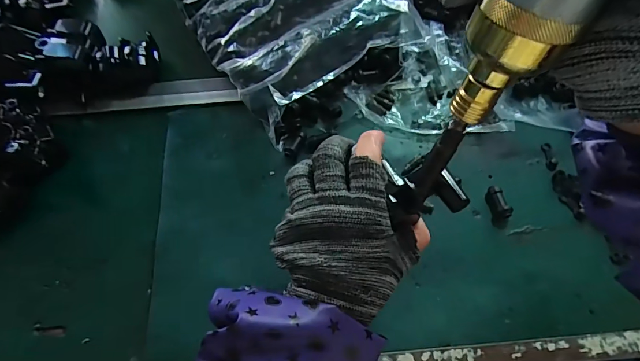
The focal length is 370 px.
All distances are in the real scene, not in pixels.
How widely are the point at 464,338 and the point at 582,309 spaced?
11.2 cm

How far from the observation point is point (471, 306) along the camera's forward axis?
0.330 metres

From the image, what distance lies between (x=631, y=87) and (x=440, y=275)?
0.240 meters

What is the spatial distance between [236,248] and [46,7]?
393mm

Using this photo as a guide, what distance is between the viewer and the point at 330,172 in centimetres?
22.7

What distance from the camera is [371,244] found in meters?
0.216

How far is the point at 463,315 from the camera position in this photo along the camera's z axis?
326 mm

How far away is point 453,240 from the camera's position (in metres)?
0.353

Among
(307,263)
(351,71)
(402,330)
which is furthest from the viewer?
(351,71)

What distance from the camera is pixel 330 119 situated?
1.326ft

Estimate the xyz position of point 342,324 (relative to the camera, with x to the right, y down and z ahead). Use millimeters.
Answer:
(12, 80, 205)

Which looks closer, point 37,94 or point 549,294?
point 549,294

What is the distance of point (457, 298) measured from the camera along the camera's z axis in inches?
13.07

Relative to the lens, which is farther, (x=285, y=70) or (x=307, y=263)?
(x=285, y=70)

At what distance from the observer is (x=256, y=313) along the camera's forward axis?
0.655 feet

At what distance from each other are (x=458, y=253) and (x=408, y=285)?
59mm

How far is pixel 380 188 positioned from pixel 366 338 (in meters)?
0.086

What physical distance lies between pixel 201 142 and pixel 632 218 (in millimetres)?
364

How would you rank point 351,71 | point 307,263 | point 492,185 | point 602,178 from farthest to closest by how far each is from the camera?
point 351,71 > point 492,185 > point 307,263 > point 602,178

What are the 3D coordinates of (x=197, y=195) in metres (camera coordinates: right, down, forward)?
(-0.125, 0.016, 0.379)

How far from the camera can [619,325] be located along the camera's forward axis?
0.320 meters

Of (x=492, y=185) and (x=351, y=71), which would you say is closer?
(x=492, y=185)

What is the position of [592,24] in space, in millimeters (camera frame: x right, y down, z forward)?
(96, -55, 130)
